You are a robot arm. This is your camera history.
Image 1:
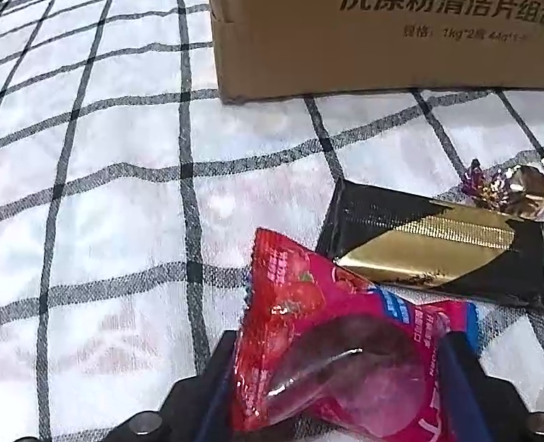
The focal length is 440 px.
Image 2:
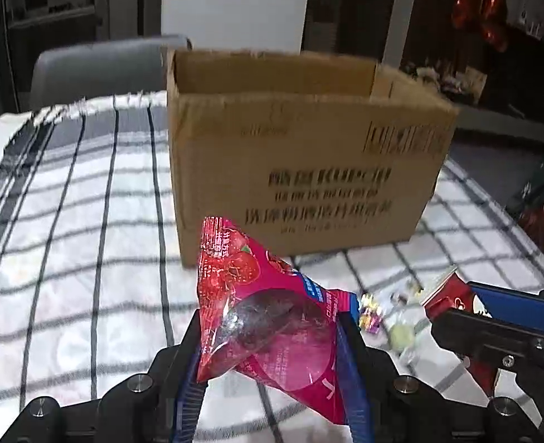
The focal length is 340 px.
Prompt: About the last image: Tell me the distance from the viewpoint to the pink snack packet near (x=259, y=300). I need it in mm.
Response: 99mm

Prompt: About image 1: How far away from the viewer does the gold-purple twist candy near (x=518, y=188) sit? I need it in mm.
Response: 148mm

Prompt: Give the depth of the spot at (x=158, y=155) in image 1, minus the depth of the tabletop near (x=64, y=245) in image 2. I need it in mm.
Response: -108mm

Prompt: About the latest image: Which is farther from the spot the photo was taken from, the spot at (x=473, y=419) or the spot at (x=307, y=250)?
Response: the spot at (x=307, y=250)

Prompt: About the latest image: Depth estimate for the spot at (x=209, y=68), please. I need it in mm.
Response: 311mm

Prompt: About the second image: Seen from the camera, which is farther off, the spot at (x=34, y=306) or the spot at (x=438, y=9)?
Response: the spot at (x=438, y=9)

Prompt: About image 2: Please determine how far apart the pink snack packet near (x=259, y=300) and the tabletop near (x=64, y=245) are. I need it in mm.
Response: 277mm

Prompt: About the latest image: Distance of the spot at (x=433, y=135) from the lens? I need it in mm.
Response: 253mm

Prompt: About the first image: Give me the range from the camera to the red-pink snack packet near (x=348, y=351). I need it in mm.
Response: 101mm

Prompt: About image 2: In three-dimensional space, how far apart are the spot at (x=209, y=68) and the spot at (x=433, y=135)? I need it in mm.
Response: 216mm

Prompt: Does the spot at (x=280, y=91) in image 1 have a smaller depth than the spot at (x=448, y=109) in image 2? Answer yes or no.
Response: yes

